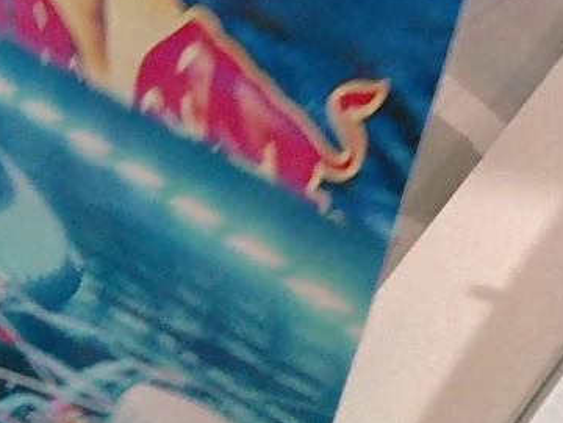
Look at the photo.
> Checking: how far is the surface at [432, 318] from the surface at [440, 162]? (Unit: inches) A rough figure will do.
2 in
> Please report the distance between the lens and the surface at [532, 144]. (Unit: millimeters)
200 mm
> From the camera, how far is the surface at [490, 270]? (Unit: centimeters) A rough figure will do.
19 cm
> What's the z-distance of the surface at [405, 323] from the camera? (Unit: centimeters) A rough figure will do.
19 cm
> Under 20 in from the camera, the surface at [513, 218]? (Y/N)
Y
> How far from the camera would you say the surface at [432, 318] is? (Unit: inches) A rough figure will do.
7 in
